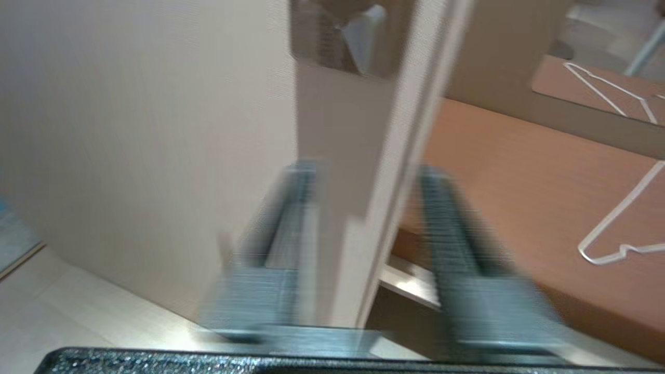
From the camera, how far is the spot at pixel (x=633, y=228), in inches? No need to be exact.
Approx. 23 in.
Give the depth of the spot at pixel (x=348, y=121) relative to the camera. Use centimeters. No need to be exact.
Approx. 27 cm.
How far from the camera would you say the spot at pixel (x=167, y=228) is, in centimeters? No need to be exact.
Approx. 54 cm.
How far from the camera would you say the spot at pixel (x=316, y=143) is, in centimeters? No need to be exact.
Approx. 30 cm.
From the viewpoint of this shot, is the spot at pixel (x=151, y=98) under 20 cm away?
No.
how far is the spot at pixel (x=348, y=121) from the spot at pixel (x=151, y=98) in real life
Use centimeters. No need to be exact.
Approx. 21 cm.
